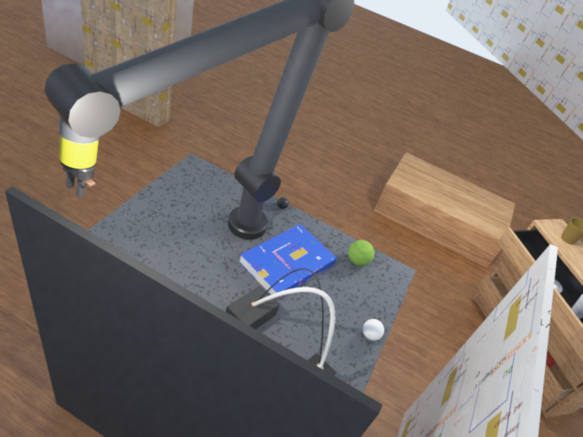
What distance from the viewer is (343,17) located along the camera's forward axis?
1.123 metres

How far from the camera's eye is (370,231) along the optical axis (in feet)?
9.206

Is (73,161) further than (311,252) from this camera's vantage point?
No

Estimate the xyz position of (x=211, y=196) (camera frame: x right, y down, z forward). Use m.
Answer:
(-0.264, -0.074, 1.612)

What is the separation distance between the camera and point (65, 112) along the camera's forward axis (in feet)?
2.745

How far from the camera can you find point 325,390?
3.019 ft

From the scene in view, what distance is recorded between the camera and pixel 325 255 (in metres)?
1.490

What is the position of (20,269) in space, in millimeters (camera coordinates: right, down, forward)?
(-1180, 224, 2122)

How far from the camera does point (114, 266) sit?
1.025m

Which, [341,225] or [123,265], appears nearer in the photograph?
[123,265]

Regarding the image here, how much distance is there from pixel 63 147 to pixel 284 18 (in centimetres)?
52.2

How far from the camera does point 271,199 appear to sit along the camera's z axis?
1.665 metres

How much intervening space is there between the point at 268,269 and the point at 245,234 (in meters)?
0.149

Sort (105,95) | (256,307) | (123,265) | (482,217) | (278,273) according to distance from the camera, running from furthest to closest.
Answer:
(482,217) → (278,273) → (256,307) → (123,265) → (105,95)

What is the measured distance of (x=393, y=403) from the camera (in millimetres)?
2058

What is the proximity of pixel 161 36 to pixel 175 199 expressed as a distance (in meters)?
1.480

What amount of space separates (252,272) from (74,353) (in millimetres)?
564
